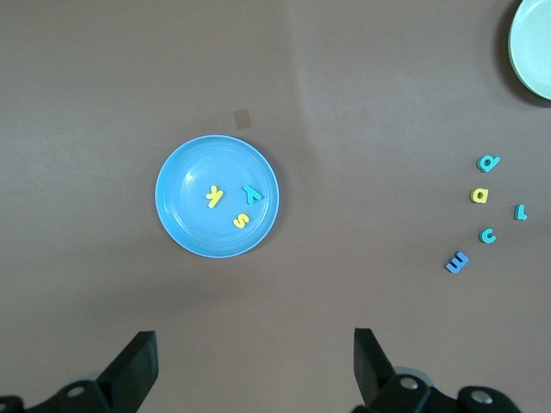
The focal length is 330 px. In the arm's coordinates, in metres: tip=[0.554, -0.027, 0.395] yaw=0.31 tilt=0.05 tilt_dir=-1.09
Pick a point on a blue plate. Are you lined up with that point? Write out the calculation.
Blue plate: at (185, 225)
Going straight down, the gripper lands at: (270, 217)
Error right in the picture ≈ -0.140 m
Error up in the picture ≈ -0.013 m
Picture right, in the arm's axes = (cos(yaw), sin(yaw)) = (cos(0.31), sin(0.31)) = (0.952, 0.305)
Picture up, in the arm's axes = (-sin(yaw), cos(yaw)) = (-0.305, 0.952)
Move = error right × picture right + error up × picture up = -0.140 × (0.952, 0.305) + (-0.013) × (-0.305, 0.952) = (-0.129, -0.055) m
Goal = tip + move = (0.554, -0.027) + (-0.129, -0.055) = (0.425, -0.082) m
Length of the move = √((-0.129)² + (-0.055)²) = 0.140 m
Lined up (within 0.02 m)? 0.140 ≥ 0.02, so no
